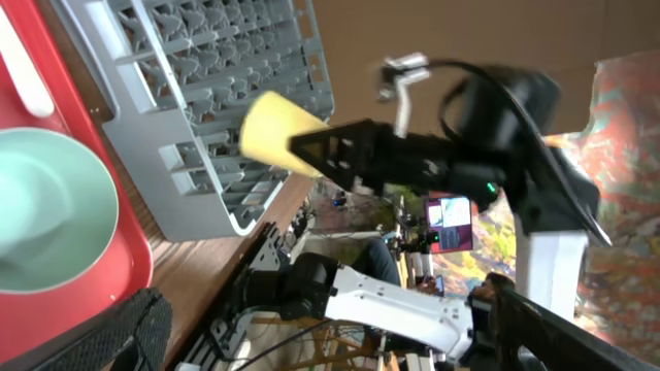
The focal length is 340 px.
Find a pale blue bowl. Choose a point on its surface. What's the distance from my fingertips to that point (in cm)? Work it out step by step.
Where the fingertips would meet: pixel (327, 304), depth: about 9.5 cm
Pale blue bowl: pixel (58, 192), depth: about 28.3 cm
Ahead = object depth - fingertip depth = 28.3 - 9.5 = 18.8 cm
Right of the fingertips: about -23.2 cm
Down from the fingertips: about -2.9 cm
Total distance = sqrt(ahead^2 + right^2 + down^2) = sqrt(18.8^2 + (-23.2)^2 + (-2.9)^2) = 30.0 cm
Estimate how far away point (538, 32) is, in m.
0.72
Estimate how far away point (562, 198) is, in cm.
28.1
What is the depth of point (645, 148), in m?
2.35
